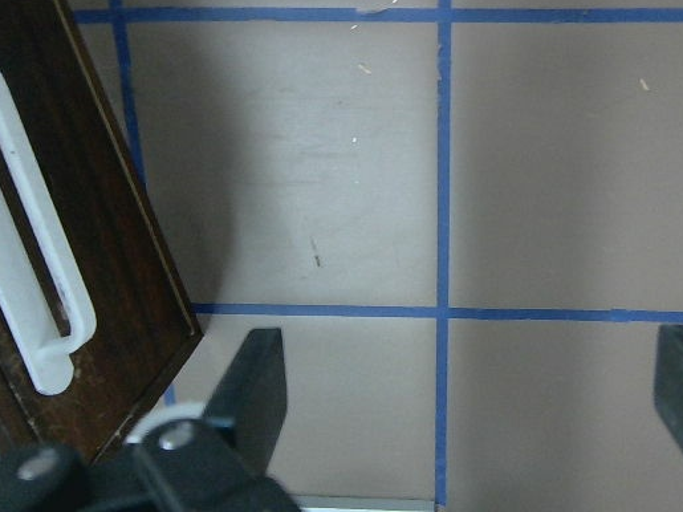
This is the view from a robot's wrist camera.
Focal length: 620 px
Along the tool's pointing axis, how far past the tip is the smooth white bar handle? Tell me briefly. 155 mm along the approach axis.
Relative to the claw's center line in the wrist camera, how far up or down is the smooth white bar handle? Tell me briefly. Approximately 82 mm down.
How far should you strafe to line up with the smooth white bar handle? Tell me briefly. Just about 218 mm to the left.
